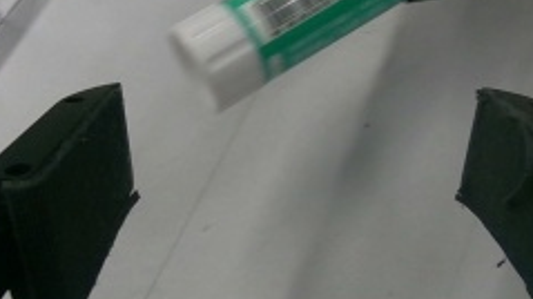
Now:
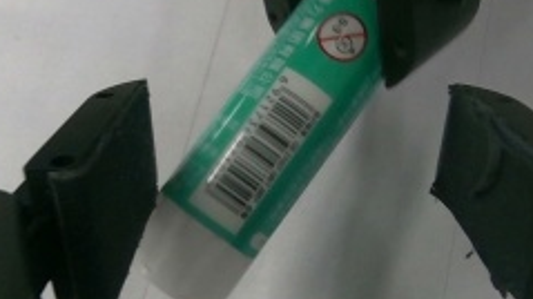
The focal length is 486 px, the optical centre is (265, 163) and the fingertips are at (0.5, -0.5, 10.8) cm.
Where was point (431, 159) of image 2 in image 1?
[456, 165]
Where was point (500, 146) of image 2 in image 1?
out of view
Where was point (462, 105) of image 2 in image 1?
[493, 111]
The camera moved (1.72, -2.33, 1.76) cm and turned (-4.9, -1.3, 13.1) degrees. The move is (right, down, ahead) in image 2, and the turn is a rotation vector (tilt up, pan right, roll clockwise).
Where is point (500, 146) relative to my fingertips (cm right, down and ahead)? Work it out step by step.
In image 1: out of view, so can't triangulate
Depth by eye: about 8.2 cm
Right of the camera = (x - centre x) * depth / focal length = (500 - 265) * 8.2 / 486 = 4.0 cm
Down from the camera = (y - centre y) * depth / focal length = (146 - 163) * 8.2 / 486 = -0.3 cm
Offset = (right, down, depth) - fingertips = (4.0, -0.3, 8.2) - (0.5, -0.5, 10.8) = (3.5, 0.2, -2.6) cm
Is that point where the fingertips would close? maybe
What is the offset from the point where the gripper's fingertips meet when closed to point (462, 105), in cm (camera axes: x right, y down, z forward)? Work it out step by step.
In image 1: (493, 111)
Lens distortion: small
Without the rotation = (493, 111) rotated by (4.9, 1.3, -13.1) degrees = (488, 15)
Parallax in y = 15 - 105 = -90 px
Pixels from centre = 15 - 163 = -148 px
Depth = (focal length * move down - pixels from centre * move ahead) / parallax = (486 * (-2.33) - (-148) * 1.76) / (-90) = (-1132.38 - (-260.48)) / (-90) = -871.9 / (-90) = 9.7 cm
Right of the camera = (x - centre x) * depth / focal length = (462 - 265) * 9.7 / 486 = 3.9 cm
Down from the camera = (y - centre y) * depth / focal length = (105 - 163) * 9.7 / 486 = -1.2 cm
Offset = (right, down, depth) - fingertips = (3.9, -1.2, 9.7) - (0.5, -0.5, 10.8) = (3.4, -0.7, -1.1) cm
Is that point where the fingertips would close? maybe
